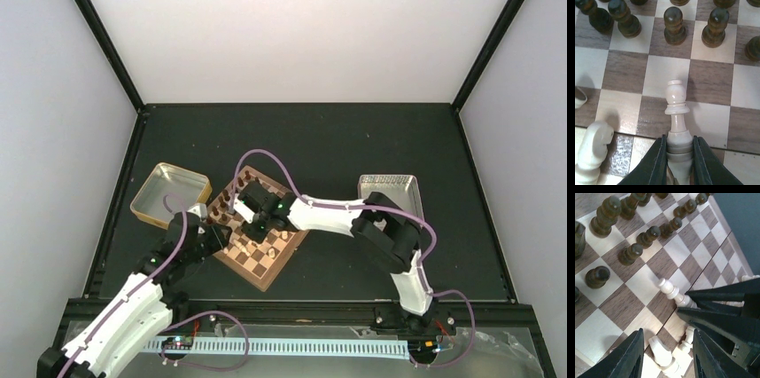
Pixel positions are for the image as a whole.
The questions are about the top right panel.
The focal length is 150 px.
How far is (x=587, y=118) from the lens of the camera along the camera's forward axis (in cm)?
10.9

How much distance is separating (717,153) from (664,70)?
0.218 ft

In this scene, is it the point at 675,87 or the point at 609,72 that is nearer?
the point at 675,87

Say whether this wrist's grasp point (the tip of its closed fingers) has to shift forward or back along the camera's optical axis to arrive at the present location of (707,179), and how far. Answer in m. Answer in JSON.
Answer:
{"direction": "back", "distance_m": 0.044}

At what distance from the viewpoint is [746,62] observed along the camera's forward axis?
10.2 centimetres

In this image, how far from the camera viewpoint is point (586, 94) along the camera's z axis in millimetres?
112

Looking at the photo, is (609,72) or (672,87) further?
(609,72)

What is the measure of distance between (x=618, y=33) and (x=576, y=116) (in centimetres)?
6.9

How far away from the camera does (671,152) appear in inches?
3.32

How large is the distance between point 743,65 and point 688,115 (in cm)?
5.2

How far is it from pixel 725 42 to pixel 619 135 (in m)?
0.099

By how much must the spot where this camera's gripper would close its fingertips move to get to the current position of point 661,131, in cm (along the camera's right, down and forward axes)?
(-1.2, -0.7, 0.7)

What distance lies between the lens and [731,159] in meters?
0.095

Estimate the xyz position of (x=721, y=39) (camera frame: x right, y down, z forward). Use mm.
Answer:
(36, -35, 98)

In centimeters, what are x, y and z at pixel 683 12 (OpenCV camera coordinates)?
(1.2, -6.0, 11.2)

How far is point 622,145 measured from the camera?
0.343 ft

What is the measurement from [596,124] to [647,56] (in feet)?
0.186

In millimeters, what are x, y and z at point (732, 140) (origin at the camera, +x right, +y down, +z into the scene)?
(43, 32, 97)

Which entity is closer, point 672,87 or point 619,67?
point 672,87

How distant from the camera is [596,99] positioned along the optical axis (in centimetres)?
11.1

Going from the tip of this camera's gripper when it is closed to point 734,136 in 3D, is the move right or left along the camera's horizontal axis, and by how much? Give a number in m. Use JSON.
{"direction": "right", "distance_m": 0.036}

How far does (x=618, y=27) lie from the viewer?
0.108m

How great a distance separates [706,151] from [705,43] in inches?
2.82

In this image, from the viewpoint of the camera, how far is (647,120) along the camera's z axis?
0.105 m

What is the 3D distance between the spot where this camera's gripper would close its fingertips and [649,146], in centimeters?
2.1
